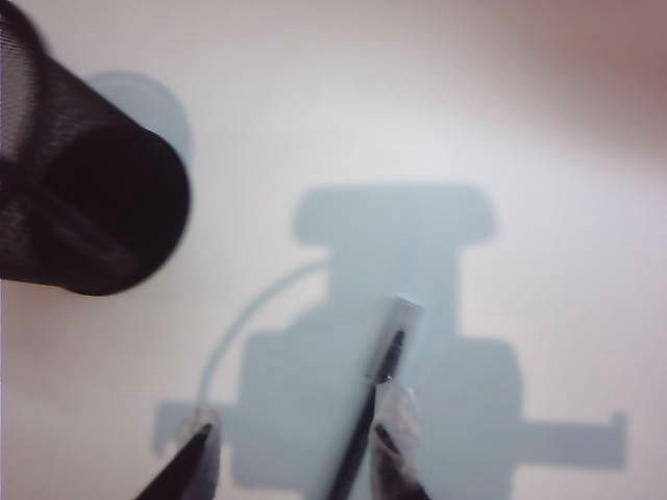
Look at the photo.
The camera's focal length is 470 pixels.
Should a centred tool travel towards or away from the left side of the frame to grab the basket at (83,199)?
towards
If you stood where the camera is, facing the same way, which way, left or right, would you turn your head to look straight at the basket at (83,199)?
left
